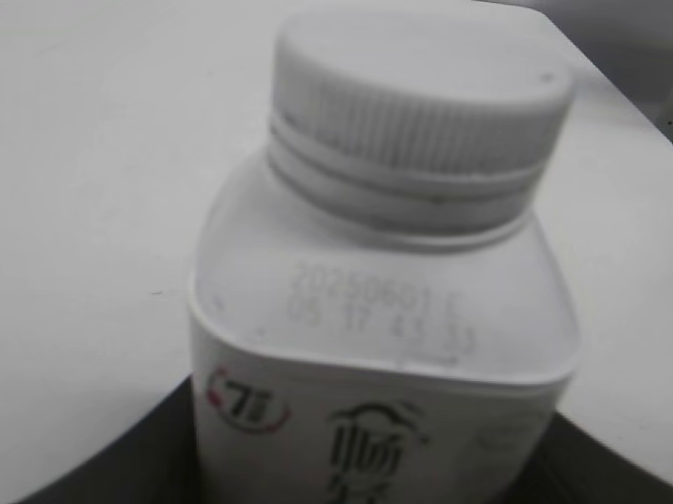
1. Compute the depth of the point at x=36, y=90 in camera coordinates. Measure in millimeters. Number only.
299
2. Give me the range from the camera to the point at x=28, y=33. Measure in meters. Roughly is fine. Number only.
0.37
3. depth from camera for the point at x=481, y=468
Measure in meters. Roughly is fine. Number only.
0.08
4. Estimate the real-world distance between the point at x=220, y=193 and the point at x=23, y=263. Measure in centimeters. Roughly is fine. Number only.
8
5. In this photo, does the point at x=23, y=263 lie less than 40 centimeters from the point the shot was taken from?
yes
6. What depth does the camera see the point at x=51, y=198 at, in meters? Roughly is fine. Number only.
0.22
